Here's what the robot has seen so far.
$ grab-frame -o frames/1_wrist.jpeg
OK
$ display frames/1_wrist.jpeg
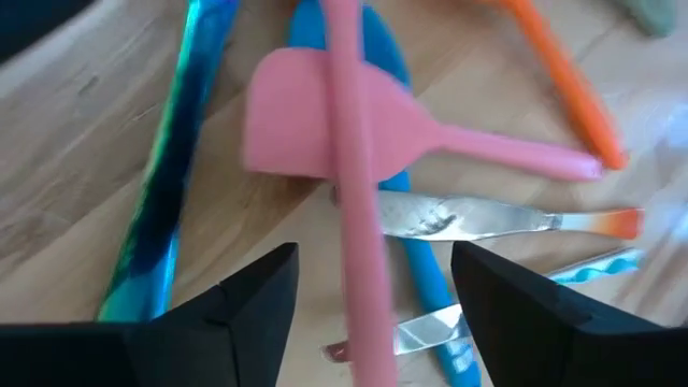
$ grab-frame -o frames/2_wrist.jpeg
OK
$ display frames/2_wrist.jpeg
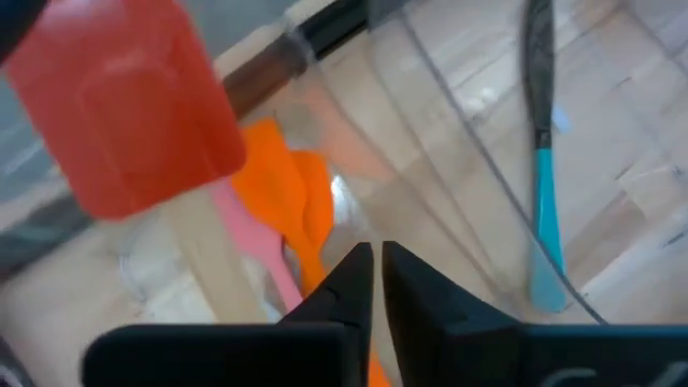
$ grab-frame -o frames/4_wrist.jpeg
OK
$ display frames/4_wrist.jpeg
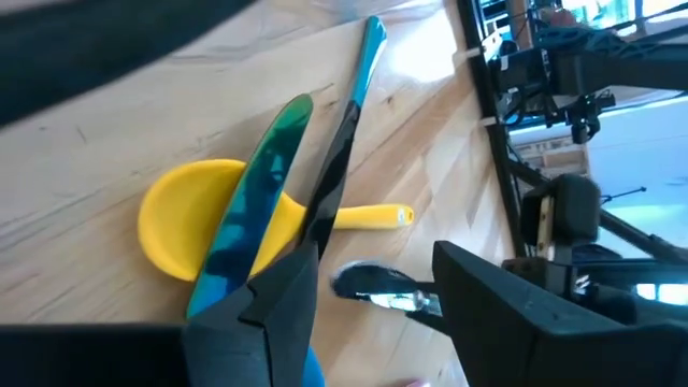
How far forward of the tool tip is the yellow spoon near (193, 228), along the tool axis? About 0.6 cm.
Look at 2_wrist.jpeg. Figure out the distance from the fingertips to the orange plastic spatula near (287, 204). About 11.7 cm.
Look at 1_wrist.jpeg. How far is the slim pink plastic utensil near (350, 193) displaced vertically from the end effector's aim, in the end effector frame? Up 2.0 cm.
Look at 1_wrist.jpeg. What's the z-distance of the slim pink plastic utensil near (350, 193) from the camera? About 10.5 cm.
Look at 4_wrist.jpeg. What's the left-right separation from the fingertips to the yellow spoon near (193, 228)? Left 6.0 cm.
